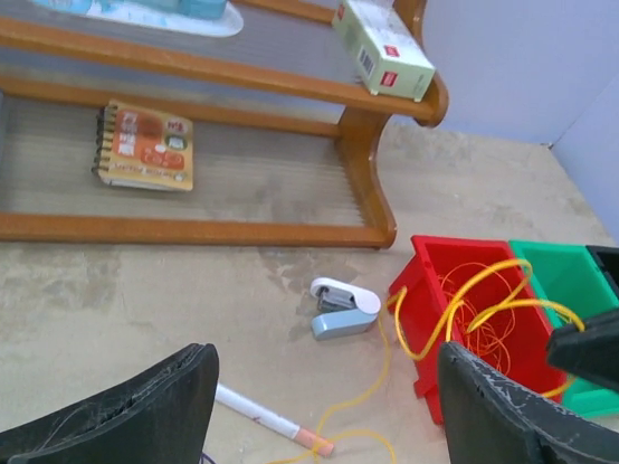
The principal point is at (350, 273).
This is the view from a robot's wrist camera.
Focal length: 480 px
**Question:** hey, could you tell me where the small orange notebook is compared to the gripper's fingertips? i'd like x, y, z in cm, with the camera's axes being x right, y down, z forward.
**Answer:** (-19.1, -15.5, 31.0)

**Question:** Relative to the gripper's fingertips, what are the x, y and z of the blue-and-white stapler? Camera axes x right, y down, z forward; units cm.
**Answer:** (0.6, 0.4, 29.4)

